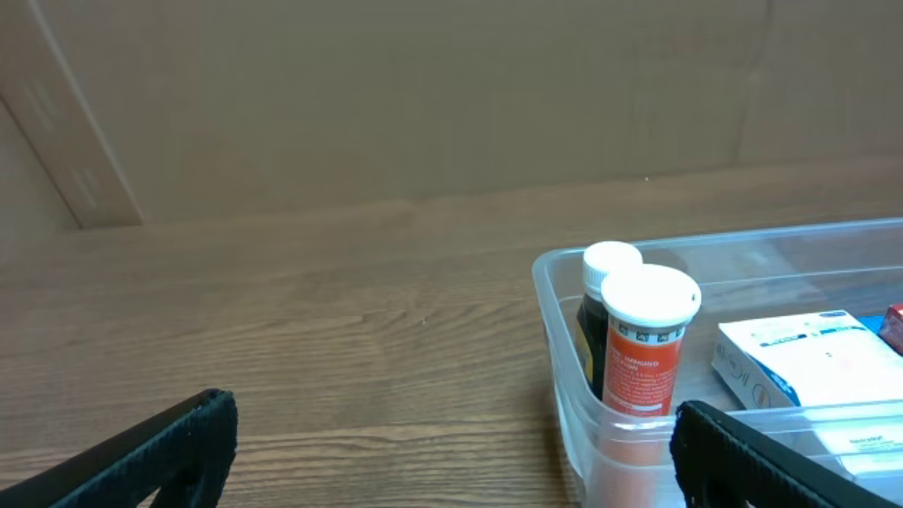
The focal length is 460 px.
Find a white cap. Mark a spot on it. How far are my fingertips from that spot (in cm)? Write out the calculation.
Where the fingertips would meet: at (449, 417), depth ≈ 9.5 cm
White cap: at (610, 256), depth ≈ 23.3 cm
Ahead = object depth - fingertip depth = 23.3 - 9.5 = 13.8 cm
Right of the fingertips ≈ 8.0 cm
Down from the fingertips ≈ -3.3 cm
Total distance = sqrt(ahead^2 + right^2 + down^2) = sqrt(13.8^2 + 8.0^2 + (-3.3)^2) = 16.3 cm
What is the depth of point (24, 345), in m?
0.413
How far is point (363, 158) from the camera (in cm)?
58.7
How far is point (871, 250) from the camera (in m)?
0.275
